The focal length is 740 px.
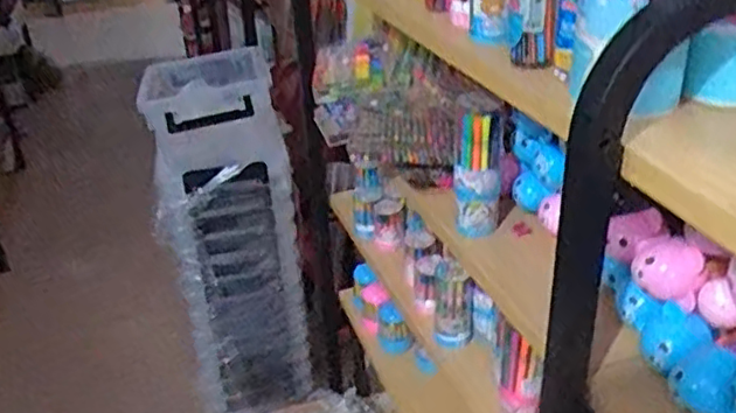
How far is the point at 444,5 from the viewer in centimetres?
89.5

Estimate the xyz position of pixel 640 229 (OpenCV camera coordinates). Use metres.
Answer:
(0.261, 0.022, 0.704)

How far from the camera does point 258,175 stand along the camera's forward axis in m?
1.335

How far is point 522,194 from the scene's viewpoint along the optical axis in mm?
908

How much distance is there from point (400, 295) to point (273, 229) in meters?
0.294

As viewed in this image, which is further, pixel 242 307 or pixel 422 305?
pixel 242 307

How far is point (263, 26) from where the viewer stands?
2.252 meters

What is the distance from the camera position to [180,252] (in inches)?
55.62

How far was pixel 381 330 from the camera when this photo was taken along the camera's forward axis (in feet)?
4.401

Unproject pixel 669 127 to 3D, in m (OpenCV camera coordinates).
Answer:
(0.245, -0.064, 0.597)

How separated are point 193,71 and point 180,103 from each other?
209 millimetres

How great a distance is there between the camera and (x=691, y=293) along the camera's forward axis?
66.1 centimetres

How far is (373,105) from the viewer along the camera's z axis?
1129 mm

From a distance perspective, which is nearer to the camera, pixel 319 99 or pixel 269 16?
pixel 319 99

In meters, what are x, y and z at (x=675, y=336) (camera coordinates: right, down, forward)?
(0.272, 0.115, 0.650)

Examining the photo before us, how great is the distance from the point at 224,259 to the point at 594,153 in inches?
37.93

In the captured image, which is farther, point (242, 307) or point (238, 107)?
point (242, 307)

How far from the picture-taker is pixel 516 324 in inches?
38.08

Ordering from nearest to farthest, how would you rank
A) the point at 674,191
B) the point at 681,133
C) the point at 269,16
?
the point at 674,191
the point at 681,133
the point at 269,16

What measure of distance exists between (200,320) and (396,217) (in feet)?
1.633

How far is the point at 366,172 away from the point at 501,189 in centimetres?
47.6

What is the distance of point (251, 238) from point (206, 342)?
0.270 metres

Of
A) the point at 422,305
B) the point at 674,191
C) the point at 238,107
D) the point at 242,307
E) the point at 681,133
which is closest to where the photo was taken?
the point at 674,191
